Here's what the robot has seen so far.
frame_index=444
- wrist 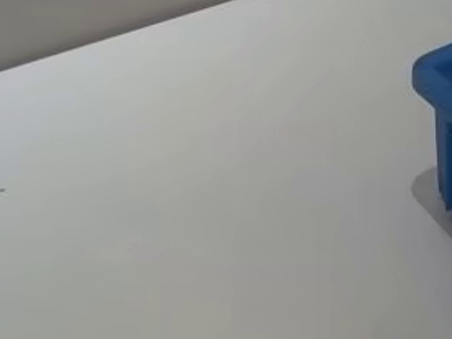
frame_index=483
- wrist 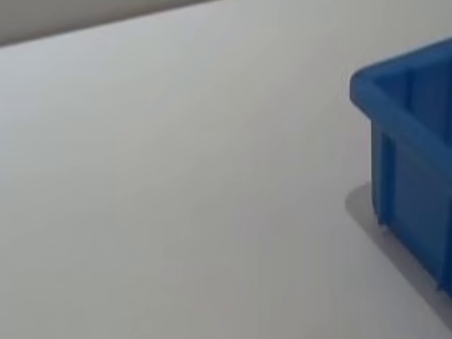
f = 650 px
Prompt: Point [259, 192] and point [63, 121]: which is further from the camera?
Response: point [63, 121]

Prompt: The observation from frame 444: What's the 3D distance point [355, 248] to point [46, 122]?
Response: 20.6 cm

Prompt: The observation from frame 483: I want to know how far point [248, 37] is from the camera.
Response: 44.0 cm

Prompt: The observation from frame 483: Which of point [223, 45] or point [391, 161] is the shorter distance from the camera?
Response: point [391, 161]

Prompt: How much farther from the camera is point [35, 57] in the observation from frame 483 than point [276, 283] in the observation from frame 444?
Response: 16.4 cm

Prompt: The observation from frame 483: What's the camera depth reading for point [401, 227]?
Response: 27.5 cm

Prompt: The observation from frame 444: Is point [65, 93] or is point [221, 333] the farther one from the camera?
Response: point [65, 93]

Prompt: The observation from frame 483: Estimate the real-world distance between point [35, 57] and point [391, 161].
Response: 26.8 cm

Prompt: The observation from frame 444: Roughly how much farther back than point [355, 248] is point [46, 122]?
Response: 11.8 cm

